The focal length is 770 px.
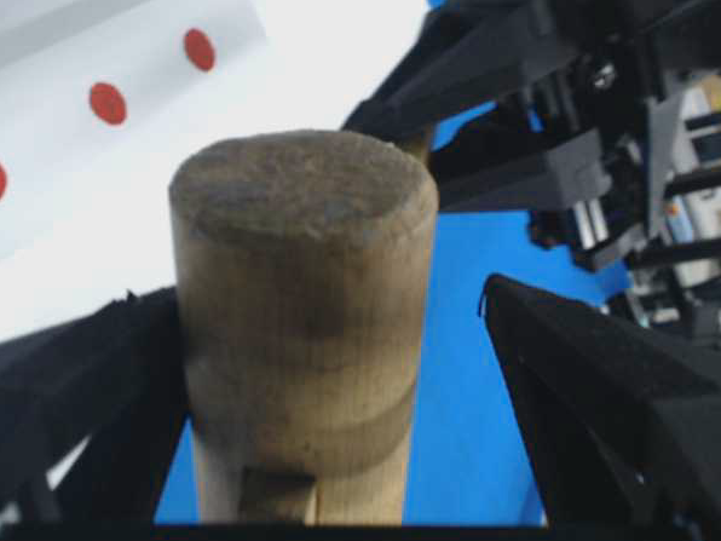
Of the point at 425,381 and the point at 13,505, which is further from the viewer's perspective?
the point at 425,381

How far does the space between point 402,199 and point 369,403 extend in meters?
0.033

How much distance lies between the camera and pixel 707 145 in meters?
3.236

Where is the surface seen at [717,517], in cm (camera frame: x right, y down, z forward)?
(3.7, 2.6, 8.1)

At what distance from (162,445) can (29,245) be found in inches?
6.42

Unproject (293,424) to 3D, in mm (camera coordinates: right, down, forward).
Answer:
(-10, 23, 116)

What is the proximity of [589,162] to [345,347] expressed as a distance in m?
0.158

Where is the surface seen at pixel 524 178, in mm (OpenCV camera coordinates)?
(50, -28, 236)

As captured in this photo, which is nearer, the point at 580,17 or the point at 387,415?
the point at 387,415

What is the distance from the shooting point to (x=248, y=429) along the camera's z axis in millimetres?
118

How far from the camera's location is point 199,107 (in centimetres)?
34.3

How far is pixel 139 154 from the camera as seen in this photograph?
0.313 metres

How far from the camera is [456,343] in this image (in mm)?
530

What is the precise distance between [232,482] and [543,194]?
14.8 cm

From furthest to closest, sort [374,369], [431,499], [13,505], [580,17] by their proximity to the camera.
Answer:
[431,499], [580,17], [374,369], [13,505]

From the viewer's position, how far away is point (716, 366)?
10.3cm

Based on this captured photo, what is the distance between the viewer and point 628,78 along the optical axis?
24.3cm

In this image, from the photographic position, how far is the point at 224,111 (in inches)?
14.04

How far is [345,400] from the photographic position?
0.380ft

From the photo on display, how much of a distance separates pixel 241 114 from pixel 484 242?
0.837ft

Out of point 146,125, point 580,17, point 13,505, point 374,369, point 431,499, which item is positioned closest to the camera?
point 13,505

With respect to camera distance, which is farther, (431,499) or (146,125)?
(431,499)

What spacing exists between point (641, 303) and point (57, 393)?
0.875 m
